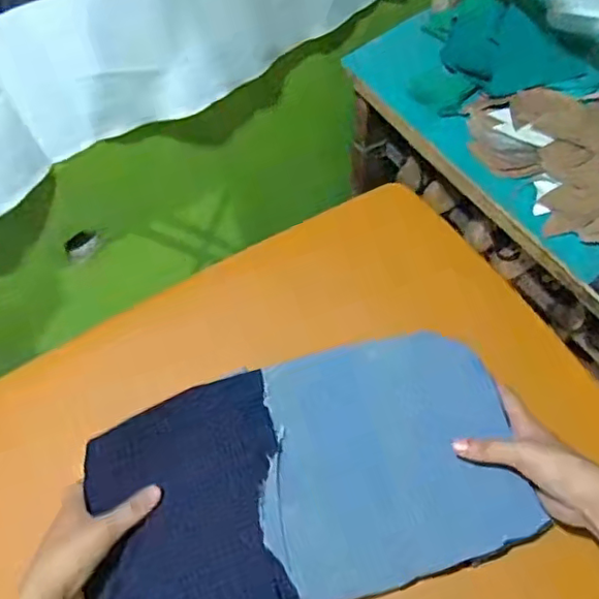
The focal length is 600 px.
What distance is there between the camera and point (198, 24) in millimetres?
774

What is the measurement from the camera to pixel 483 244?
1018 millimetres

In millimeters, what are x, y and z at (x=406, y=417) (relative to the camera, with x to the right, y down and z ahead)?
(94, 104, 529)

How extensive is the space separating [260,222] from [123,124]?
1.408ft

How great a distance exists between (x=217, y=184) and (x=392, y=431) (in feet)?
2.38

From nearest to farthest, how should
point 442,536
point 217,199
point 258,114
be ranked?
point 442,536 < point 258,114 < point 217,199

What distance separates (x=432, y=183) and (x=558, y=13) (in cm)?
32.2

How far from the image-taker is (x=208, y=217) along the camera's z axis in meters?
1.18

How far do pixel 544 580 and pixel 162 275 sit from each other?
855mm

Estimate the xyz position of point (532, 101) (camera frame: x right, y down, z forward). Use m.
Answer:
(0.339, -0.289, 0.864)

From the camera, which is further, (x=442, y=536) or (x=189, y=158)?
(x=189, y=158)

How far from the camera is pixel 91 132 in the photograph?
2.744ft

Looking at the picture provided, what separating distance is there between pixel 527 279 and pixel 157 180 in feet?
2.15

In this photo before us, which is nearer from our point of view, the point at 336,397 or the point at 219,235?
the point at 336,397

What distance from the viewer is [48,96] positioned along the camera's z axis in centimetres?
76.2

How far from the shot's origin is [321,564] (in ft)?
1.59

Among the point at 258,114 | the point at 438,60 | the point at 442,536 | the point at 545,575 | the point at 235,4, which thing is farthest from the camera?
the point at 258,114

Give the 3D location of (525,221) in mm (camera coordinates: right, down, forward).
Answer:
(299, -104, 789)

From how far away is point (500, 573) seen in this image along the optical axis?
611 mm

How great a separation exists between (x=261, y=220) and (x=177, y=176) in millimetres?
225

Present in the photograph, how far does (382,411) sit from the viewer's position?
0.53 metres

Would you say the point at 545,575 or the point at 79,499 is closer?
the point at 79,499

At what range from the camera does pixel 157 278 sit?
1186 mm
